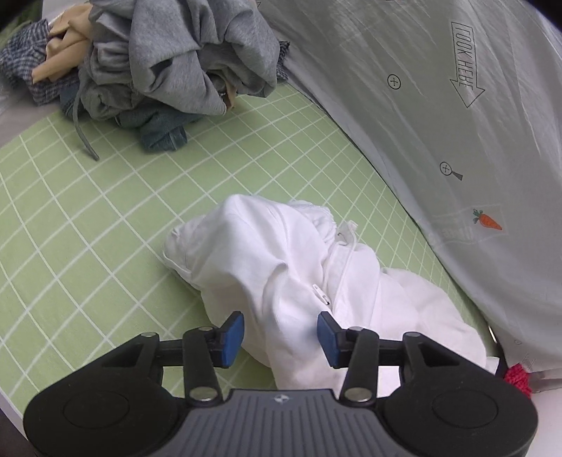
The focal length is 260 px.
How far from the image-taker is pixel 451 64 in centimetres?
26.8

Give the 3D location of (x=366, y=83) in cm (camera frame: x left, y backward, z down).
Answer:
(-16.6, -40.4, -33.2)

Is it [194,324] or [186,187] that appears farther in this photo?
[186,187]

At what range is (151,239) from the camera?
24.4cm

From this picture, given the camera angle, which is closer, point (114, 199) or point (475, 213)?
point (114, 199)

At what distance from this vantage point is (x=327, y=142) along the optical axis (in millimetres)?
452

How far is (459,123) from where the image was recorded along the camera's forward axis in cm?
33.2

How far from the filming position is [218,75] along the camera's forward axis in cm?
27.4

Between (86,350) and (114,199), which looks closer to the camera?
(86,350)

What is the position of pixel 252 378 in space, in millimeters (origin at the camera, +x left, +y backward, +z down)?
(28, -245, 124)

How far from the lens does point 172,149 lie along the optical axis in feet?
0.948

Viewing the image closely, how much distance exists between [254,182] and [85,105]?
245mm

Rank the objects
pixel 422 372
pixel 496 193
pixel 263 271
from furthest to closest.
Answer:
pixel 496 193, pixel 263 271, pixel 422 372

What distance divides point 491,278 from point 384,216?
0.322 m

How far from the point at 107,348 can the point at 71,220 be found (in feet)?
0.438

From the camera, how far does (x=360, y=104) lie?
17.43 inches

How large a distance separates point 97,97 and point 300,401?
320mm

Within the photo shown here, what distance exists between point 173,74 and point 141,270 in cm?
19.3

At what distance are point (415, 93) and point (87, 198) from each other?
521 mm

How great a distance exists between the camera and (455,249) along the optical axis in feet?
1.616

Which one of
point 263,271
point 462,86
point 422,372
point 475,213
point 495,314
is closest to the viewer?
point 422,372

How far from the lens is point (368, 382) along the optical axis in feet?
0.214

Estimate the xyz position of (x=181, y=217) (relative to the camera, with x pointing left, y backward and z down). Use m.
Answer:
(0.108, -0.269, -0.042)
